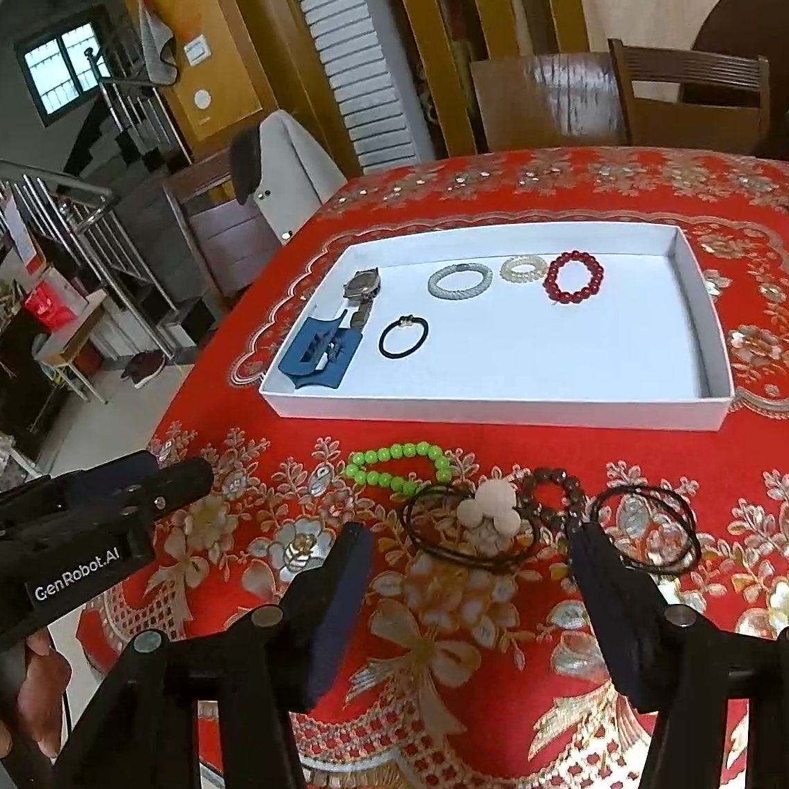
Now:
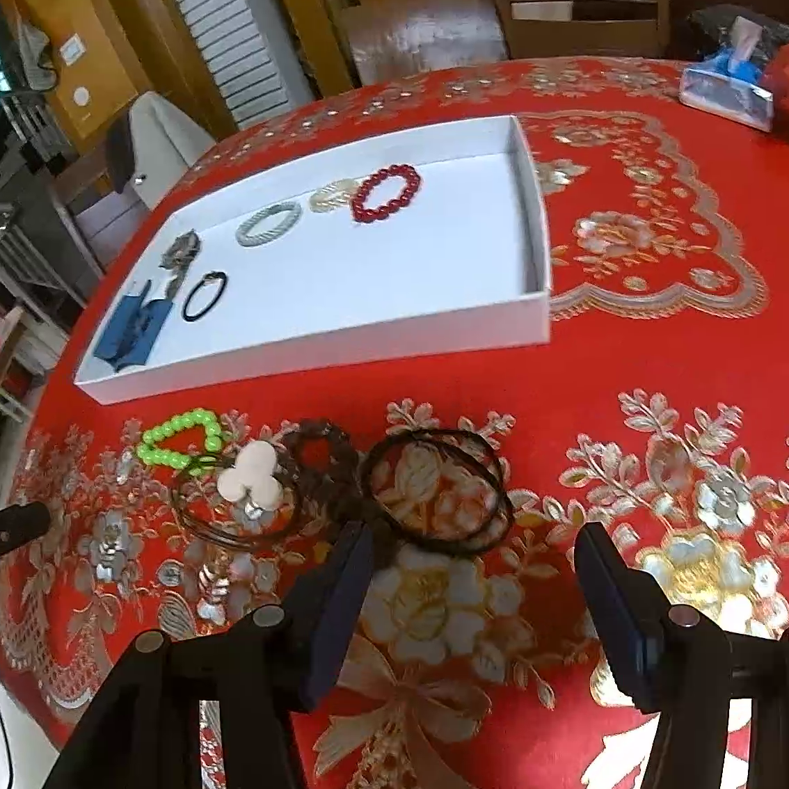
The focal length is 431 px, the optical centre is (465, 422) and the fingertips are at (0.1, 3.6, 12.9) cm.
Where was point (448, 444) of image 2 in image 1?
[654, 497]
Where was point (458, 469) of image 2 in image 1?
[661, 516]
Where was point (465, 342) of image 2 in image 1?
[660, 424]
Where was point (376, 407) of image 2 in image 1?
[590, 463]
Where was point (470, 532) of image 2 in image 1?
[671, 561]
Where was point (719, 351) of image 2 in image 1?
out of view
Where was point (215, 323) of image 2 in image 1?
[422, 365]
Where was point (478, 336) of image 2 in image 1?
[671, 421]
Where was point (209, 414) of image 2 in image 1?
[436, 449]
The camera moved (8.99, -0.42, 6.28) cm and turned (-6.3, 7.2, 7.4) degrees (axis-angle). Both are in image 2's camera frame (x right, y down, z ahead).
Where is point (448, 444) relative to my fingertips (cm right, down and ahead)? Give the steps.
In image 1: (654, 497)
Lens distortion: too large to triangulate
Depth ≈ 18.1 cm
Right of the camera = (x - centre x) * depth / focal length = (448 - 465) * 18.1 / 431 = -0.7 cm
Down from the camera = (y - centre y) * depth / focal length = (444 - 422) * 18.1 / 431 = 0.9 cm
Offset = (right, down, depth) - fingertips = (-0.7, 0.9, 18.1) - (0.1, 3.6, 12.9) = (-0.8, -2.7, 5.2) cm
Between the fingers? no
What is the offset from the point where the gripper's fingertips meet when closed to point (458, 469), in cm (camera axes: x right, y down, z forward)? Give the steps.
In image 1: (661, 516)
Lens distortion: too large to triangulate
Depth ≈ 17.6 cm
Right of the camera = (x - centre x) * depth / focal length = (458 - 465) * 17.6 / 431 = -0.3 cm
Down from the camera = (y - centre y) * depth / focal length = (469 - 422) * 17.6 / 431 = 1.9 cm
Offset = (right, down, depth) - fingertips = (-0.3, 1.9, 17.6) - (0.1, 3.6, 12.9) = (-0.4, -1.7, 4.7) cm
Between the fingers? no
